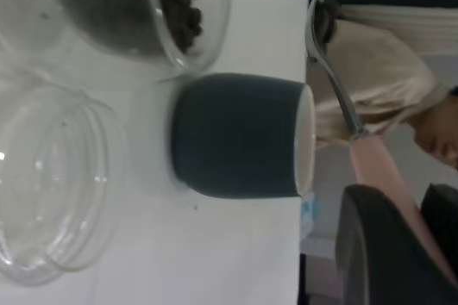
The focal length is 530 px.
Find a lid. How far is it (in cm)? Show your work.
Position in the image: (43, 183)
Edges: (22, 283), (64, 90)
Span in the image = √((64 − 22)² + (283 − 90)²) = 198 px
Real span ≈ 9.0 cm
Distance = focal length × real span ÷ span in the image = 530 × 9.0 ÷ 198 = 24.1 cm
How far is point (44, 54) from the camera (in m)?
0.245
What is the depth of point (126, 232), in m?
0.325
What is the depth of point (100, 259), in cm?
29.8
